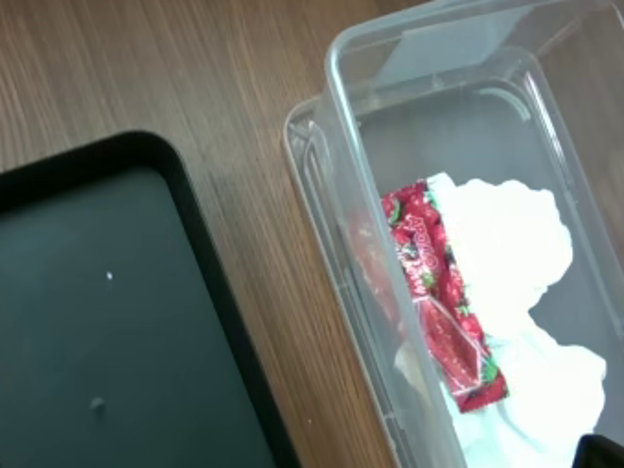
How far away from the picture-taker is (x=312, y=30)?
15.92 inches

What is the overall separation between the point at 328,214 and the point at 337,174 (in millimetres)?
35

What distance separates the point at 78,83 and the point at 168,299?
0.476 feet

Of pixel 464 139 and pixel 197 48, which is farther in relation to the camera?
pixel 464 139

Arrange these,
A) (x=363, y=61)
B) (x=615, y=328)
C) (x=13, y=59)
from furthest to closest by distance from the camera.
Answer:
1. (x=615, y=328)
2. (x=13, y=59)
3. (x=363, y=61)

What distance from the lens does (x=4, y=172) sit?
32.8 centimetres

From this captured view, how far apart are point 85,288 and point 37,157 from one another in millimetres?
85

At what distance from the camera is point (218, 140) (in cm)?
37.9

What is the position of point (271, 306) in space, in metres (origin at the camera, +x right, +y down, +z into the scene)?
(-0.026, 0.045, 0.369)

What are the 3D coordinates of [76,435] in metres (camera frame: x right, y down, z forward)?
(-0.136, 0.116, 0.333)

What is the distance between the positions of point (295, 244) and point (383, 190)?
7.0 centimetres

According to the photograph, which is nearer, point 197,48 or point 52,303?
point 52,303

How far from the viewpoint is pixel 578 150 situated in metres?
0.417

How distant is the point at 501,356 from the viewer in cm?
36.5

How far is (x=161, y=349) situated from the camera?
0.350 meters

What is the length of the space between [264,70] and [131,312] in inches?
6.92

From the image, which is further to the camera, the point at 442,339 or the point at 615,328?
the point at 615,328

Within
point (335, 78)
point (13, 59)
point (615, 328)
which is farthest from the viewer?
point (615, 328)

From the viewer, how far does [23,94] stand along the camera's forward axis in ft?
1.176

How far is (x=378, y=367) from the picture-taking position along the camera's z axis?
0.376m

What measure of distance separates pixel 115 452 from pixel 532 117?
351 millimetres

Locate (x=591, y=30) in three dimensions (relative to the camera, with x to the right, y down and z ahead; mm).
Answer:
(169, -123, 373)

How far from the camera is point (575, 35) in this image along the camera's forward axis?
388 mm
